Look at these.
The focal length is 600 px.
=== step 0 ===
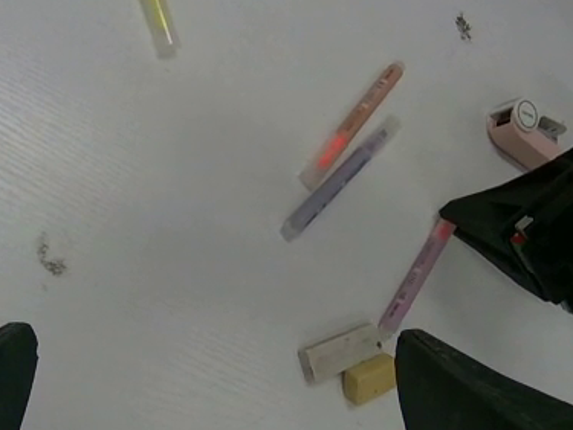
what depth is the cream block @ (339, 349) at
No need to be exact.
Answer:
36 cm
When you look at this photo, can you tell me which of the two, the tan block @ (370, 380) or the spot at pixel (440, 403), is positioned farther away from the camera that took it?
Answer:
The tan block @ (370, 380)
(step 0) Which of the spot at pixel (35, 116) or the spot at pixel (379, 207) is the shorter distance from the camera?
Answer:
The spot at pixel (35, 116)
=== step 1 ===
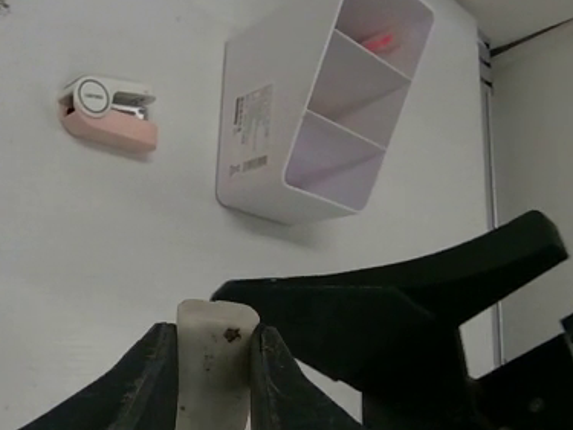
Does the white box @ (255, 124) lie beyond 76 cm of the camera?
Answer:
Nope
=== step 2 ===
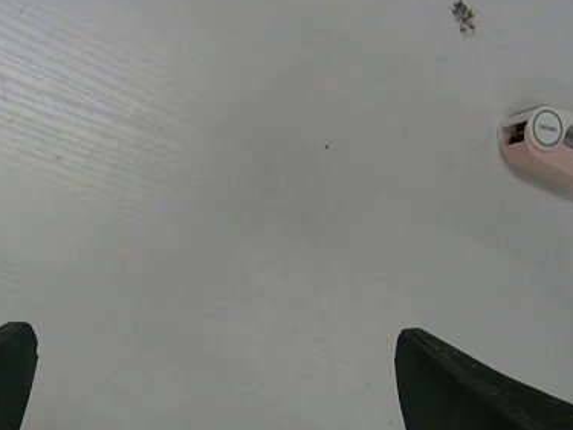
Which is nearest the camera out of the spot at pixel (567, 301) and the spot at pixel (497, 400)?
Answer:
The spot at pixel (497, 400)
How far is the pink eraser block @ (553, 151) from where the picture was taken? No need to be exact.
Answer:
36 cm
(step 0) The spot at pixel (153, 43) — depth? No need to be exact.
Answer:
35 cm
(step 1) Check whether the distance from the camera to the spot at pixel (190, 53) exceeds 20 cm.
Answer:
Yep
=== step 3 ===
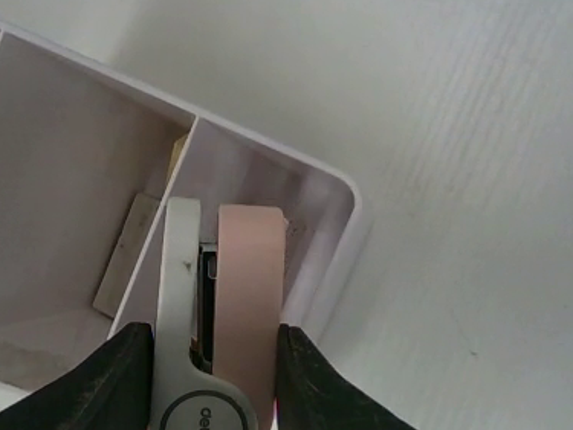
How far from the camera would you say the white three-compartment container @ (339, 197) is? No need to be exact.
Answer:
18 cm
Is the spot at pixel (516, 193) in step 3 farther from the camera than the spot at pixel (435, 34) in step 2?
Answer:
Nope
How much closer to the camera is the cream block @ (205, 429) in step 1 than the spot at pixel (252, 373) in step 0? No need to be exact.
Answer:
19 cm
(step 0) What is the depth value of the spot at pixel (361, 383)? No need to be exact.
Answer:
36 cm
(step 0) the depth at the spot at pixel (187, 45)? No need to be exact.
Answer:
36 cm
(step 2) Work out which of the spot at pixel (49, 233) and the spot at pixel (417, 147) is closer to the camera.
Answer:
The spot at pixel (49, 233)
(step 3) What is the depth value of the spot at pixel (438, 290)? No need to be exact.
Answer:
24 cm
